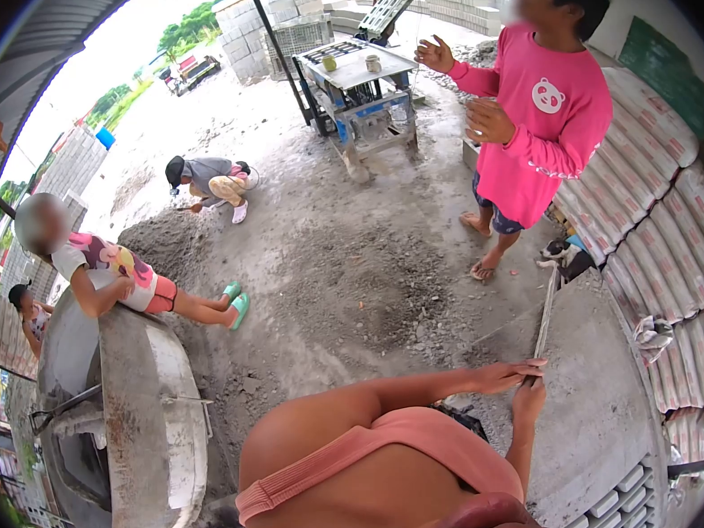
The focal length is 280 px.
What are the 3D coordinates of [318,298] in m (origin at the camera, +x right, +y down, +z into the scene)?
(-0.190, 0.195, 1.563)

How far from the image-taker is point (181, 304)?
1159 mm

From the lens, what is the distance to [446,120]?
7.108 feet

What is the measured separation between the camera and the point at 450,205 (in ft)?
5.626

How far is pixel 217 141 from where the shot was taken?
295.1 centimetres

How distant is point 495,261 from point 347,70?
1375 millimetres

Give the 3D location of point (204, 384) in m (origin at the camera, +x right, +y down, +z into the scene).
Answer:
(-0.917, 0.724, 1.399)

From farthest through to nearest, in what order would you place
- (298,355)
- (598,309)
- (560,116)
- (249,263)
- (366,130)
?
(249,263) > (366,130) > (298,355) > (598,309) > (560,116)

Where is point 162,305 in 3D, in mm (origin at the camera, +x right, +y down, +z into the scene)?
(-873, 177, 1033)

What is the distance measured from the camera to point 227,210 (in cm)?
218.8

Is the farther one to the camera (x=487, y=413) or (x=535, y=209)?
(x=535, y=209)

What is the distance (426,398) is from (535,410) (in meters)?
0.214

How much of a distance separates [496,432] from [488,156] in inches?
31.80

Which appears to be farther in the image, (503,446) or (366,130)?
(366,130)

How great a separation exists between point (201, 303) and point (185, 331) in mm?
324

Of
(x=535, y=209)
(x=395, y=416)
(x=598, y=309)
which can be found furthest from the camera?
(x=535, y=209)

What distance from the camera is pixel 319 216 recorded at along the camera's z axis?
1893 mm

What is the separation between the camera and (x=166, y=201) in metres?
2.717

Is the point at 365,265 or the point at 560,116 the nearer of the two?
the point at 560,116

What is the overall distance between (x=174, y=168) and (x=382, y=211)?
60.35 inches

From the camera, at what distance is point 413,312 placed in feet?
4.673

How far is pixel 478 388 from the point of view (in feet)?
1.485

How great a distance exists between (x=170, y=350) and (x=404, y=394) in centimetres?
105.8
